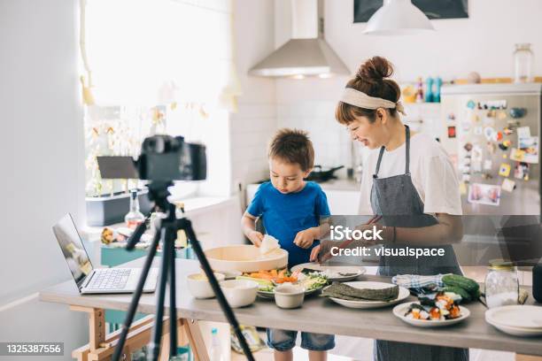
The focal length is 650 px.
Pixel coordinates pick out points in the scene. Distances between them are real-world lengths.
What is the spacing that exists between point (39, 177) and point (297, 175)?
46.6 inches

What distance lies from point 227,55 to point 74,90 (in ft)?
5.40

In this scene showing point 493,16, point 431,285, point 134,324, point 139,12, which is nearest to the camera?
point 431,285

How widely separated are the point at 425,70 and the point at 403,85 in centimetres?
21

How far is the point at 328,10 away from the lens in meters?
5.48

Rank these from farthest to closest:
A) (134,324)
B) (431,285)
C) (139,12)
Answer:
(139,12)
(134,324)
(431,285)

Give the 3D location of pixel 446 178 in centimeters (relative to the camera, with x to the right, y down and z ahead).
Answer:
(62, -1, 227)

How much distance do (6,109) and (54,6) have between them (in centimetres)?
59

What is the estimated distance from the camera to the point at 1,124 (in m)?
2.73

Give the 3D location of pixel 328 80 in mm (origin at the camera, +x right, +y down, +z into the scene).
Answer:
(486, -847, 5496)

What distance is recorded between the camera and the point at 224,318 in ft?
6.38

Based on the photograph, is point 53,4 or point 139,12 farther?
point 139,12

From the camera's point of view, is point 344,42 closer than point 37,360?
No

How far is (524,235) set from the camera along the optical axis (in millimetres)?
2244

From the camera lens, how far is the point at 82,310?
2.27m

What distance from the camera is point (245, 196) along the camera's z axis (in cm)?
508

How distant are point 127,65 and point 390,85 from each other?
1.80 m

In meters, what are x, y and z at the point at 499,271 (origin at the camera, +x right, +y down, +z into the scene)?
(0.66, 0.26, 1.88)

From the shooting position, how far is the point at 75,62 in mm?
3207

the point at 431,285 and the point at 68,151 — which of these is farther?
the point at 68,151

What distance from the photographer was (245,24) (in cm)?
506

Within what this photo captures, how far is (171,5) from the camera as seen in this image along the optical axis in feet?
13.5

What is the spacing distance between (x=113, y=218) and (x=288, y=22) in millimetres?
2735
